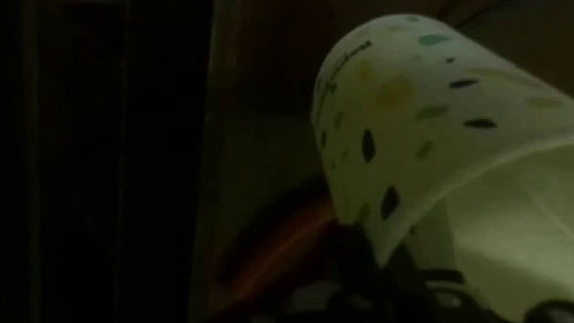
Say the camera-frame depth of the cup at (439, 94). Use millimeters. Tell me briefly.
Maybe 170 millimeters.
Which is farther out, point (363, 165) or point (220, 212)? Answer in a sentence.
I think point (220, 212).
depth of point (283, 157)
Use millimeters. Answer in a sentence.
Its depth is about 280 millimeters.
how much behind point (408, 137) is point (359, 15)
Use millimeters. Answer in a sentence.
The gap is 107 millimeters.
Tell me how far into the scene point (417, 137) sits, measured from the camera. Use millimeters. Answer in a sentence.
It's 162 millimeters away.
